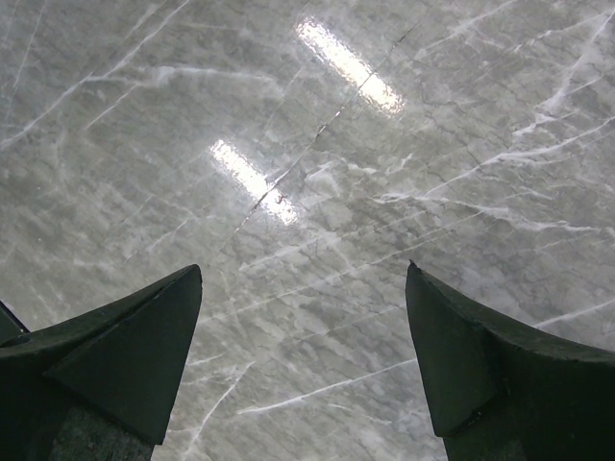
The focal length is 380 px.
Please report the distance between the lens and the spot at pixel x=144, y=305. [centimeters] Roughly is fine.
The spot at pixel x=144, y=305 sits about 10 cm away.
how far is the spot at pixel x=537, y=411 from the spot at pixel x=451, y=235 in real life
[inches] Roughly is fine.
Best guess: 7 in.
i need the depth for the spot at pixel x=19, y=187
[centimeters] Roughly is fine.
Roughly 32 cm.
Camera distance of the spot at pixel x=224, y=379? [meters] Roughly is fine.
About 0.30 m from the camera.
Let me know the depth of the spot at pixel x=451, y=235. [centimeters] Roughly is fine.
I'd say 24 cm.
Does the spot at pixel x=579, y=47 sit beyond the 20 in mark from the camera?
No
